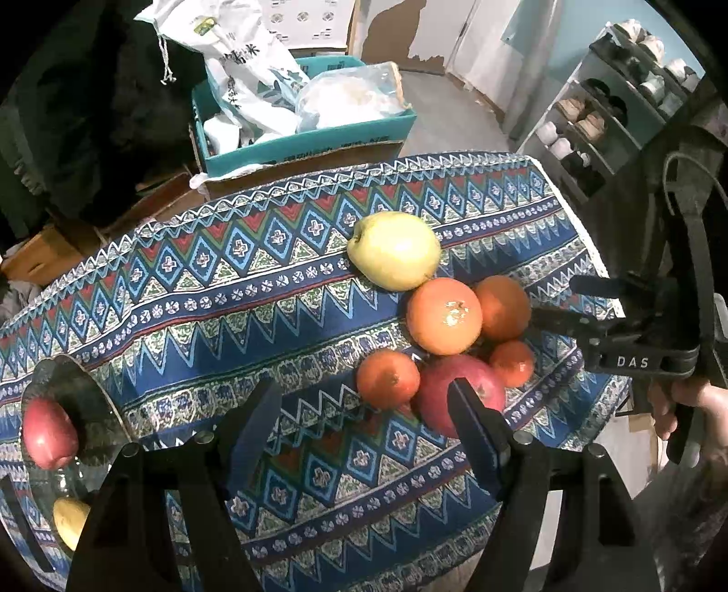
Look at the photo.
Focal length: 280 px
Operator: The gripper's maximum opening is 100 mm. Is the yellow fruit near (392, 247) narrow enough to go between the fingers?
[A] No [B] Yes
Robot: B
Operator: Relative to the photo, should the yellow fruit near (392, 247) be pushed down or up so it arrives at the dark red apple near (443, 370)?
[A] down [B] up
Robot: A
